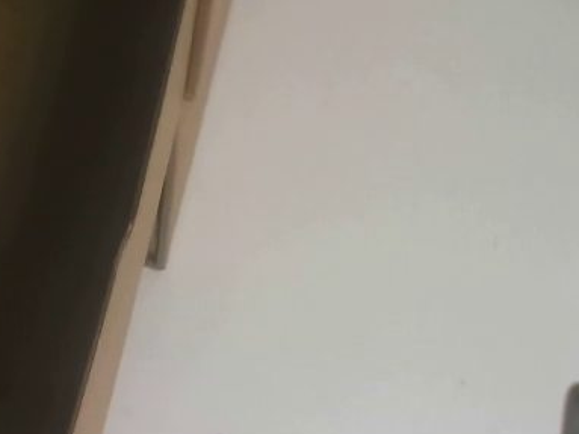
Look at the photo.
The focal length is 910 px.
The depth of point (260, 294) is 54 cm.
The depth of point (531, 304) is 56 cm.
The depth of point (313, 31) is 67 cm.
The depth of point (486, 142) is 64 cm.
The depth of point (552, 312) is 56 cm.
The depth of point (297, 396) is 50 cm.
